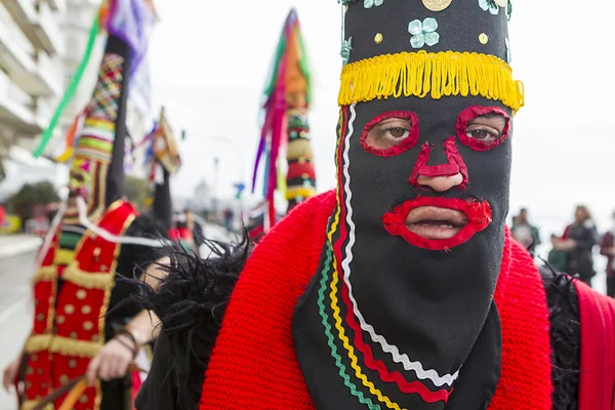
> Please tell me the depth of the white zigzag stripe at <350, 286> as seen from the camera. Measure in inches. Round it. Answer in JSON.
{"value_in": 37}
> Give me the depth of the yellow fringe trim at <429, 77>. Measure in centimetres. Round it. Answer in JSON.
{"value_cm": 92}
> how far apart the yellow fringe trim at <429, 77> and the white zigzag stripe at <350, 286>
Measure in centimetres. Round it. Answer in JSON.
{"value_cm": 26}
